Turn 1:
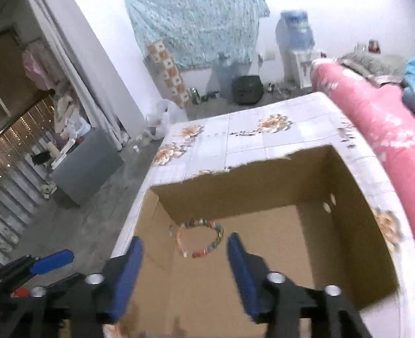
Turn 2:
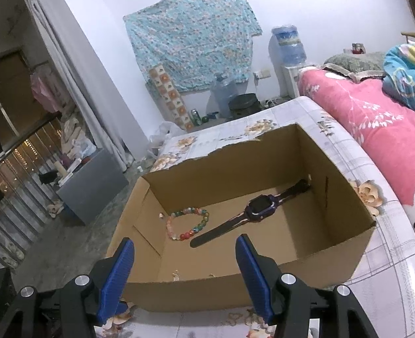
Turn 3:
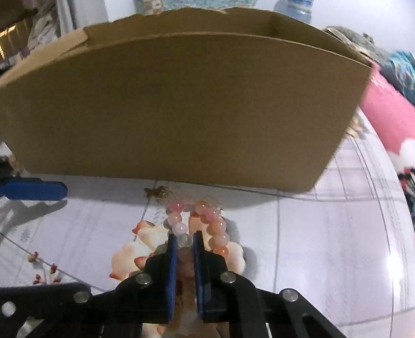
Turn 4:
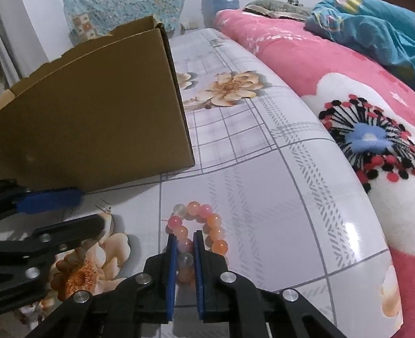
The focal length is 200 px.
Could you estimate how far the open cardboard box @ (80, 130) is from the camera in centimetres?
approximately 11cm

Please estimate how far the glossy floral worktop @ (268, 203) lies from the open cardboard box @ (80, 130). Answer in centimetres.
approximately 13cm

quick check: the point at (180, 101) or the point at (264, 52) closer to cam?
the point at (180, 101)

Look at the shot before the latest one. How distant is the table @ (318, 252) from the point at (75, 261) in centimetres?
approximately 18cm

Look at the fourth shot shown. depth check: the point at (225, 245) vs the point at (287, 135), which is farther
the point at (287, 135)

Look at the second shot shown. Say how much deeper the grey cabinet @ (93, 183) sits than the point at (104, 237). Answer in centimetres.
approximately 24cm

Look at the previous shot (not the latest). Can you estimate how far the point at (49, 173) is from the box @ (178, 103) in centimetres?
approximately 16cm

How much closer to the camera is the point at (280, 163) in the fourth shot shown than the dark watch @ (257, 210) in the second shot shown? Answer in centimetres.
18cm

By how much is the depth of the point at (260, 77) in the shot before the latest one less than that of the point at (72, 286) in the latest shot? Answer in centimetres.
2cm

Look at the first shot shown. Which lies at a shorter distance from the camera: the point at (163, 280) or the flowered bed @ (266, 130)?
the point at (163, 280)

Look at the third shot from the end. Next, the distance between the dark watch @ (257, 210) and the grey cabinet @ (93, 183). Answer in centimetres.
approximately 152cm

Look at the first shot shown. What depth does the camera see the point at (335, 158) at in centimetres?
approximately 25cm

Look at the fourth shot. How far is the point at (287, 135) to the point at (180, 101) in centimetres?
approximately 9cm

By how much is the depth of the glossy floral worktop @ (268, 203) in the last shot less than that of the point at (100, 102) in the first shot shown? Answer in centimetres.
147cm

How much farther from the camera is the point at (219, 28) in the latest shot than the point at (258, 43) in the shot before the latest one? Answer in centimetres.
53cm

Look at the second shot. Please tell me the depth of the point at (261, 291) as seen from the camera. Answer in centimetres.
approximately 7cm

